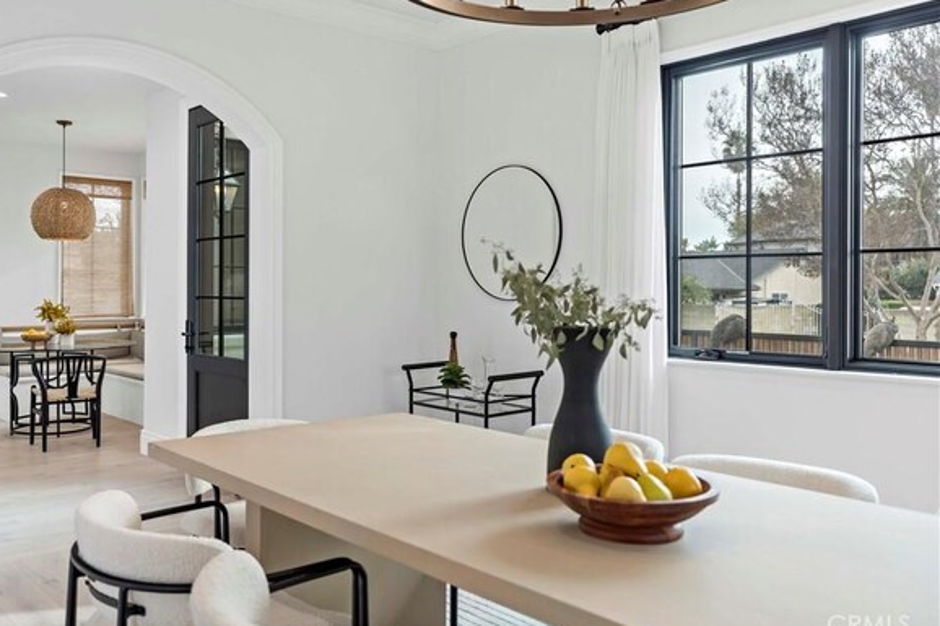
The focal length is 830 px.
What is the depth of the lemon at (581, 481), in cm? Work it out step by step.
Edges: (563, 481), (599, 481)
Physical size ≈ 7.0 cm
Size in the image = 599 - 563 = 36 px
Distance from the camera = focal length · physical size / size in the image = 830 · 7.0 / 36 = 161.4 cm
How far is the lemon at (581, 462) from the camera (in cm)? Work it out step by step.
Edges: (562, 463), (595, 464)
Physical size ≈ 6.8 cm
Size in the image = √((595 - 562)² + (464 - 463)²) = 33 px
Distance from the camera = focal length · physical size / size in the image = 830 · 6.8 / 33 = 171.0 cm
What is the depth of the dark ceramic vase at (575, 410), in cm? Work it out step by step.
Edges: (570, 327), (558, 470)
Physical size ≈ 32.9 cm
Size in the image = √((570 - 558)² + (470 - 327)²) = 144 px
Distance from the camera = focal length · physical size / size in the image = 830 · 32.9 / 144 = 189.6 cm
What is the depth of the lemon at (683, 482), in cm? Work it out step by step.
Edges: (663, 482), (701, 482)
Physical size ≈ 7.3 cm
Size in the image = 701 - 663 = 38 px
Distance from the camera = focal length · physical size / size in the image = 830 · 7.3 / 38 = 159.4 cm
